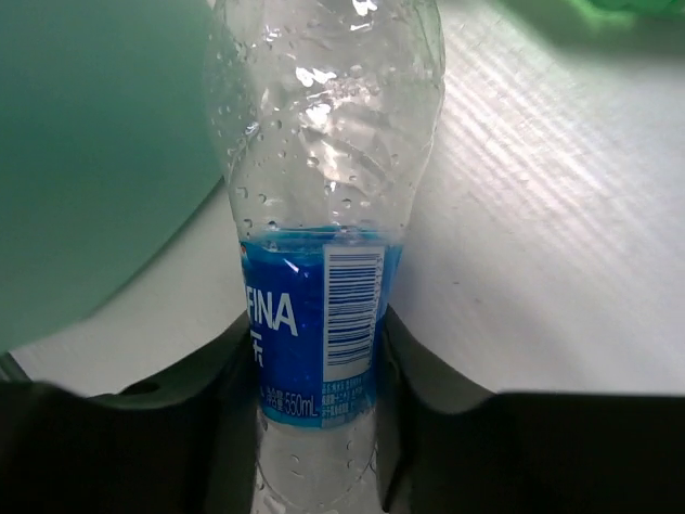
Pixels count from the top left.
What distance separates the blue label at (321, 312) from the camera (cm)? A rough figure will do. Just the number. 10
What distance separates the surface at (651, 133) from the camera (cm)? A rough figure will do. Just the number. 14
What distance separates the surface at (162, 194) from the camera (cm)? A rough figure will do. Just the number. 18
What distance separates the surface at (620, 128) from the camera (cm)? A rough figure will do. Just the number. 14
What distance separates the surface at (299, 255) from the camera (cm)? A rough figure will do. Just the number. 9
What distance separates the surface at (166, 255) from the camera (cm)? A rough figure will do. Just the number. 19
